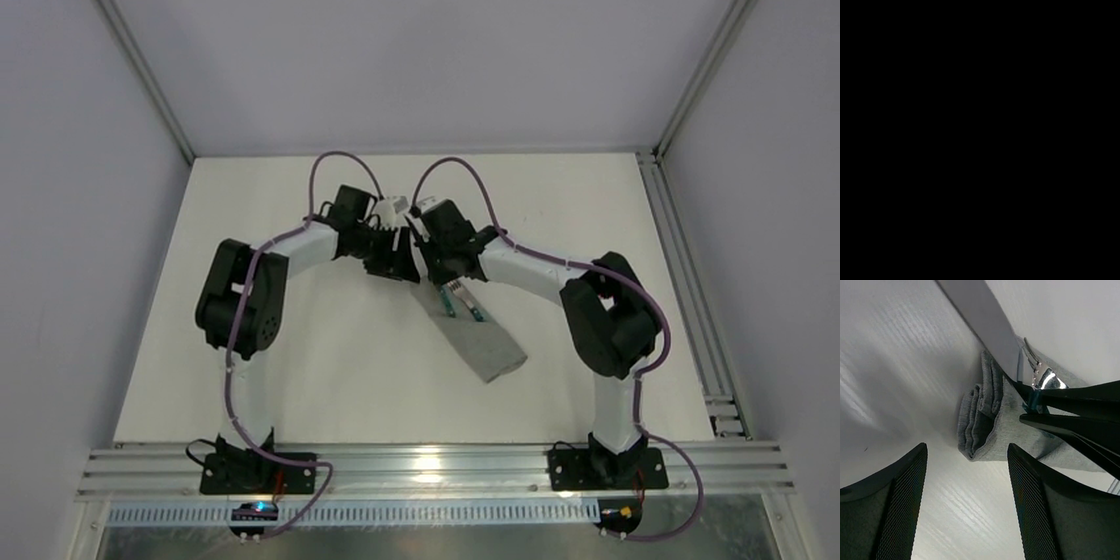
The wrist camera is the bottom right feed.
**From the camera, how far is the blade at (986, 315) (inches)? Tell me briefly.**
Its depth is about 6.4 inches.

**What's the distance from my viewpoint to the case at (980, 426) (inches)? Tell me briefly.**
Roughly 6.3 inches from the viewpoint.

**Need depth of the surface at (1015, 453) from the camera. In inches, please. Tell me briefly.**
About 5.1 inches from the camera.

